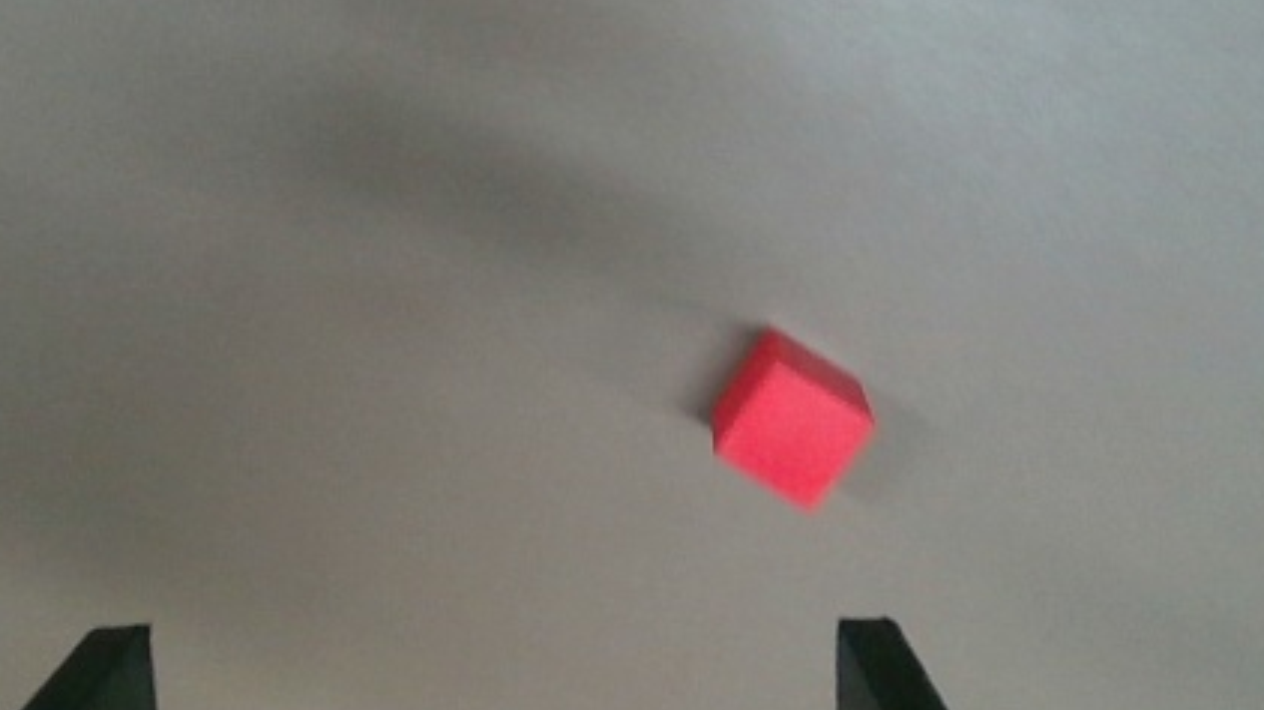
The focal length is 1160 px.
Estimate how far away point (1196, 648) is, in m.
0.377
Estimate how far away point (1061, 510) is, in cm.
37.3
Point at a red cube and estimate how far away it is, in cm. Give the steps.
Location: (795, 423)
Endpoints: (732, 382), (852, 457)
Apparent size = √((852 - 732)² + (457 - 382)²) = 142 px
Actual size ≈ 4.2 cm
Distance from the camera = focal length · actual size / apparent size = 1160 · 4.2 / 142 = 34.3 cm
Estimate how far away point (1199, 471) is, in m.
0.365
